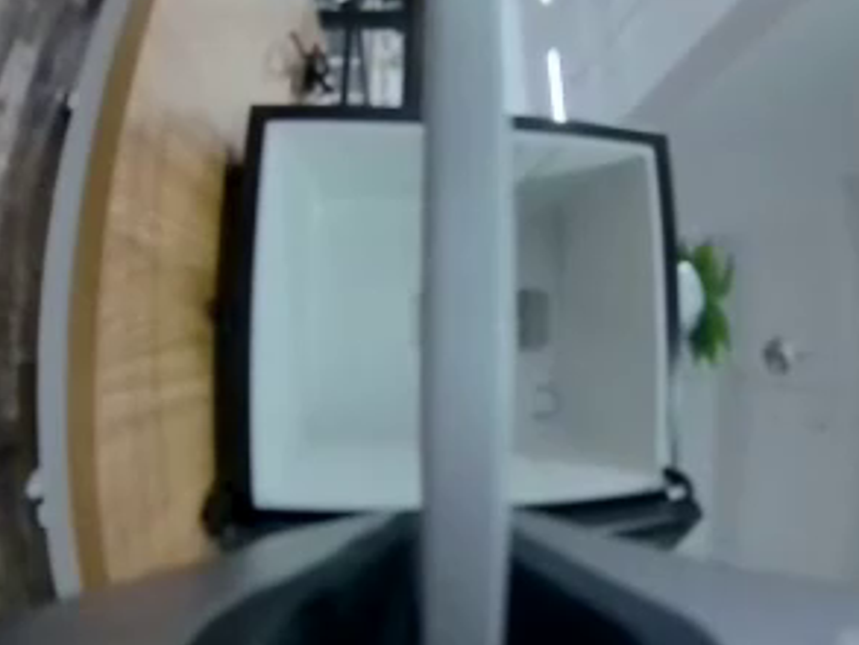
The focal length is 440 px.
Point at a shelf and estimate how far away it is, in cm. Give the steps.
Location: (467, 277)
Edges: (423, 297), (514, 297)
Size in the image = 514 - 423 = 91 px
True size ≈ 1.5 cm
Distance = focal length * true size / size in the image = 440 * 1.5 / 91 = 7.3 cm
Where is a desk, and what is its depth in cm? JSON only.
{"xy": [145, 277], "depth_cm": 27.6}
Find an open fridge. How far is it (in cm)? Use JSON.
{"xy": [341, 335], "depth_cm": 59.8}
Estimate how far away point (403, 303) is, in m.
0.611
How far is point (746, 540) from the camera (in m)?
2.619
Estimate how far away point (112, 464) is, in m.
0.230
